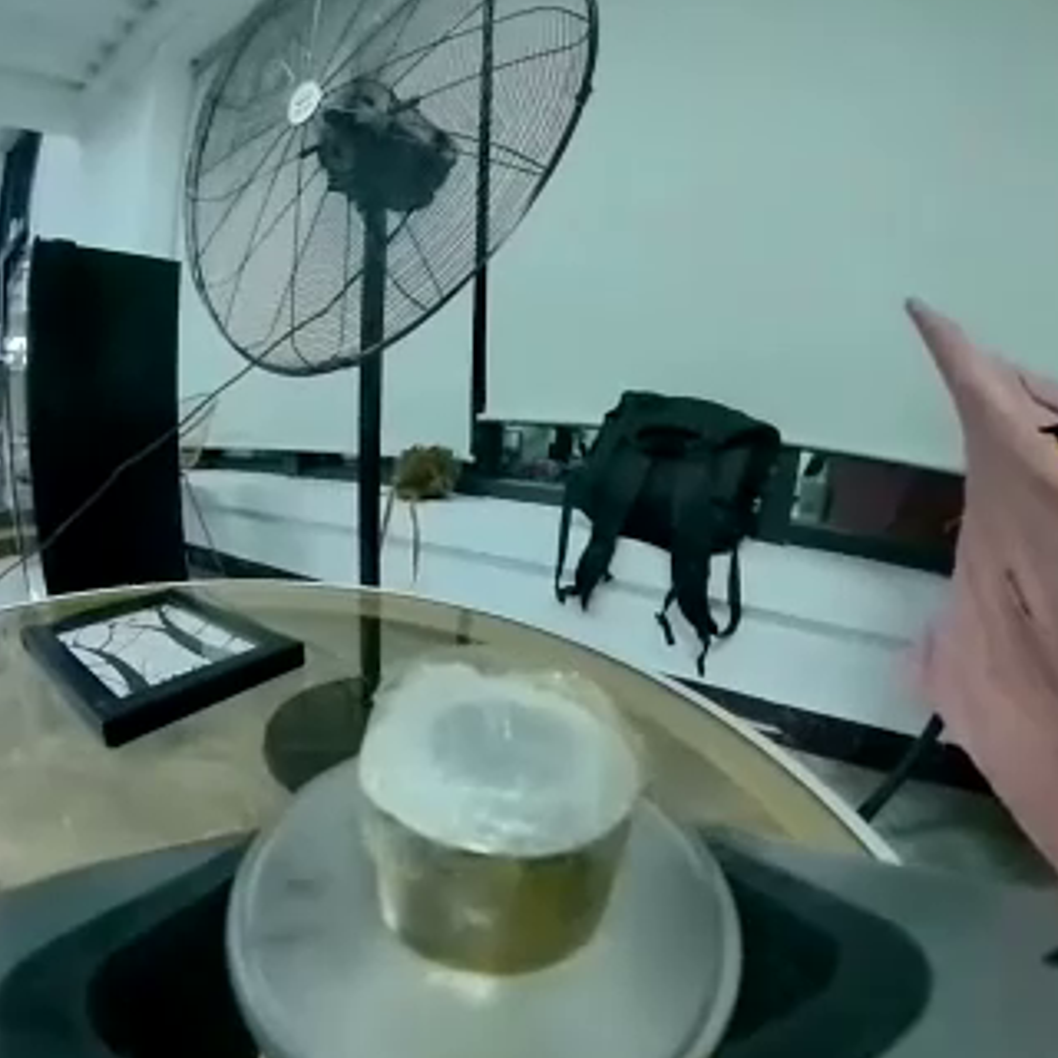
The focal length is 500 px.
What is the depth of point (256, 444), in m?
2.008
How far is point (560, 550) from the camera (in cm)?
116.5
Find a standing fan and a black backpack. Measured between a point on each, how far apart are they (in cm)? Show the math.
Standing fan: pixel (391, 143), depth ~ 60.4 cm
Black backpack: pixel (656, 474), depth ~ 100.1 cm
Offset in the image plane ~ 66.9 cm
Depth offset = 100.1 - 60.4 = 39.7 cm
Distance = sqrt(offset in the image plane**2 + depth offset**2) = sqrt(66.9**2 + 39.7**2) = 77.8 cm
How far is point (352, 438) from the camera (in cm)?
174.6
